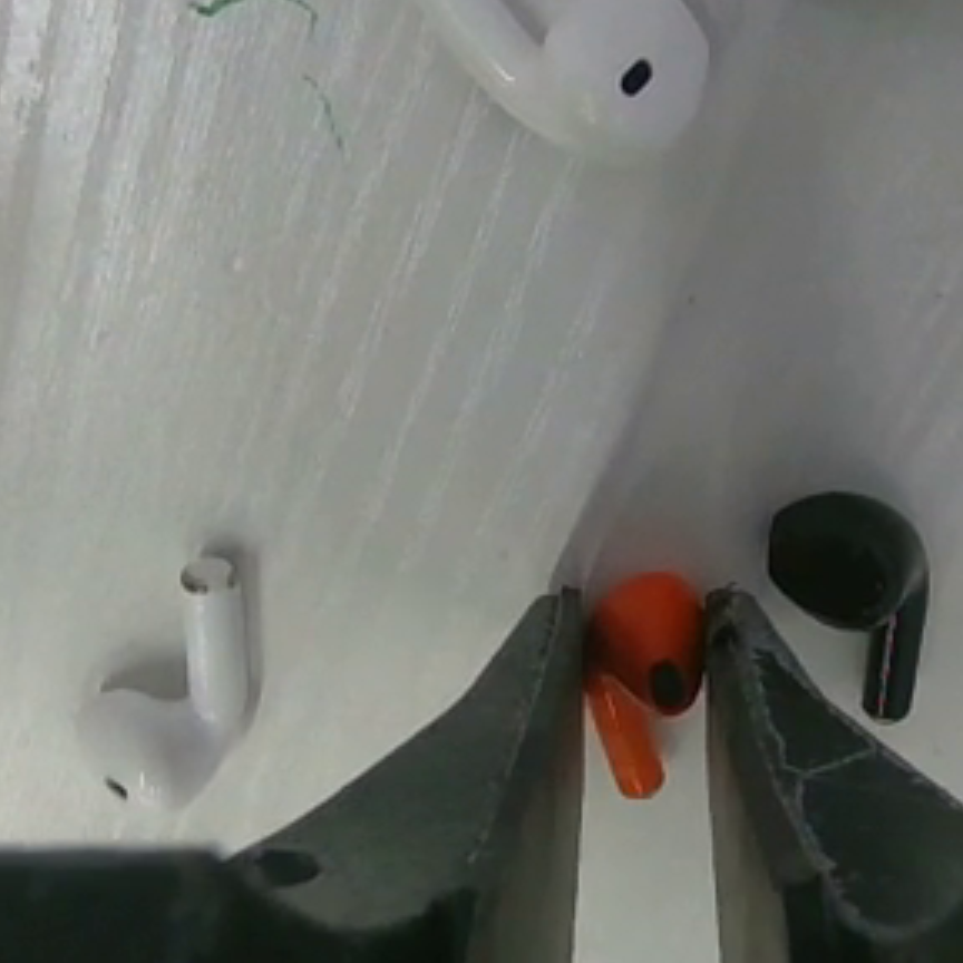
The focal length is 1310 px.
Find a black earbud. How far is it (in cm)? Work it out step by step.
Location: (844, 550)
Opposite edges: (828, 624), (924, 557)
Span in the image = sqrt((924 - 828)**2 + (624 - 557)**2) = 117 px
Physical span ~ 1.3 cm
Depth = focal length * physical span / span in the image = 1310 * 1.3 / 117 = 14.6 cm
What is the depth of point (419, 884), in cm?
7.0
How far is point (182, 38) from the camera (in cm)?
11.8
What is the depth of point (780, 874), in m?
0.07
